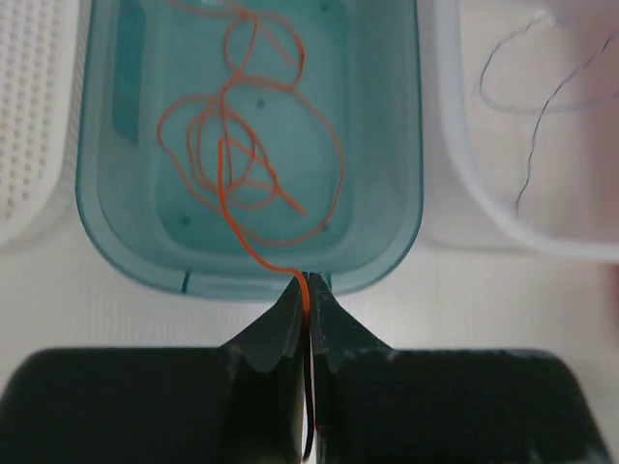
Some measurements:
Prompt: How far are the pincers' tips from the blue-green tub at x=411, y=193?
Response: 18 centimeters

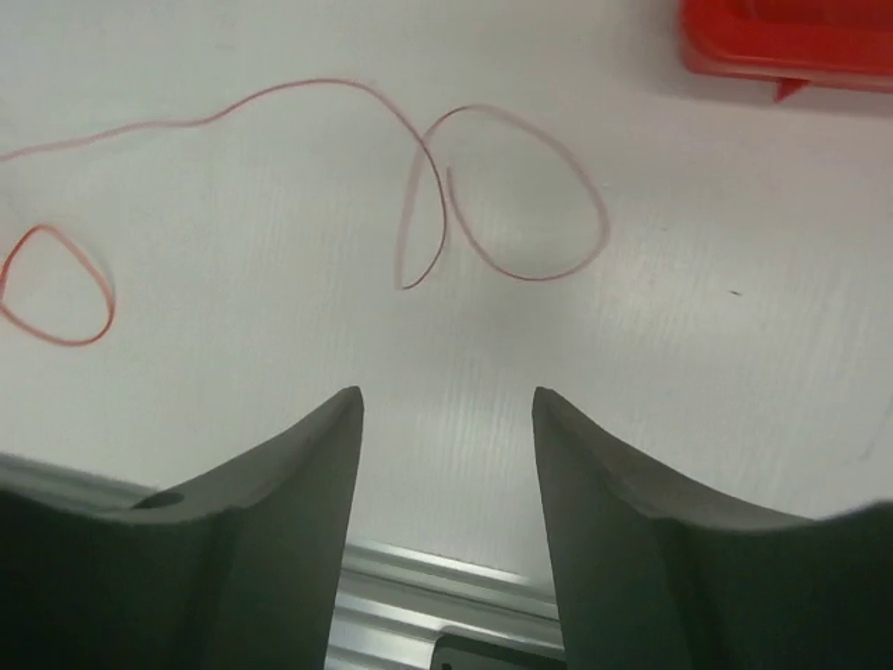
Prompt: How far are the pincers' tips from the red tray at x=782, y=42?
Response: 17 centimeters

